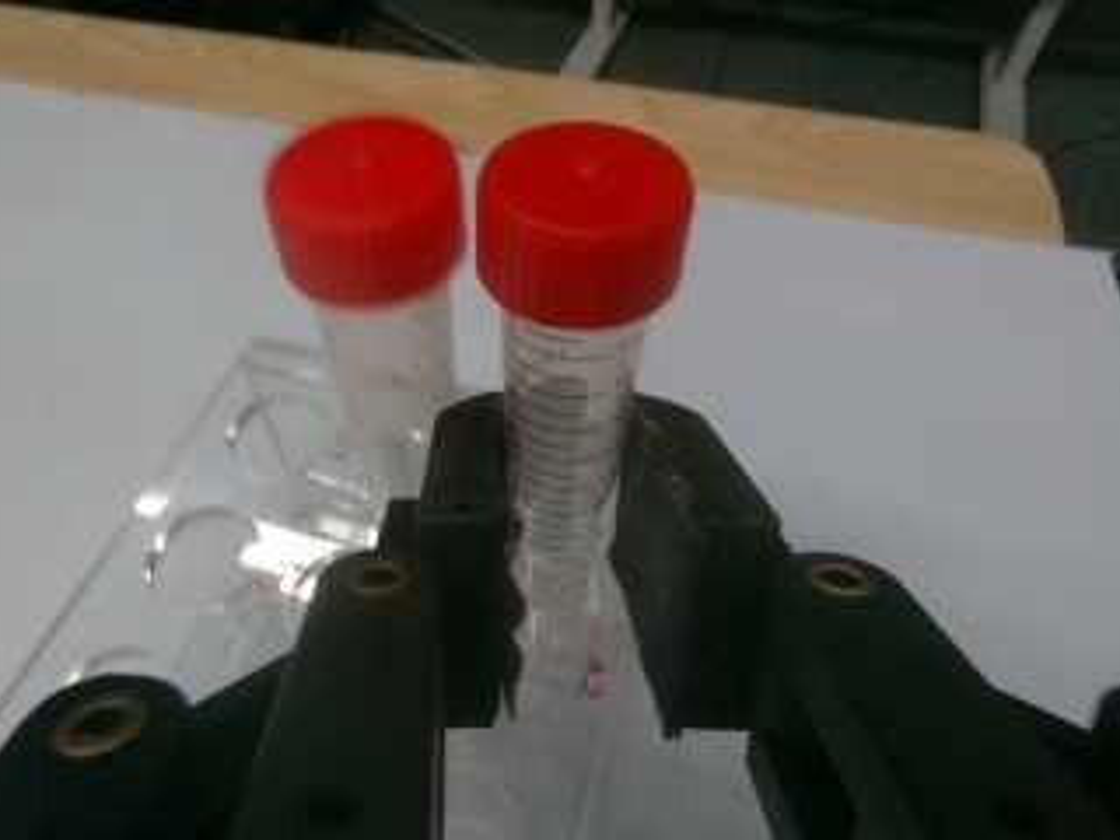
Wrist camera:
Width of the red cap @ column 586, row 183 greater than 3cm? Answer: No
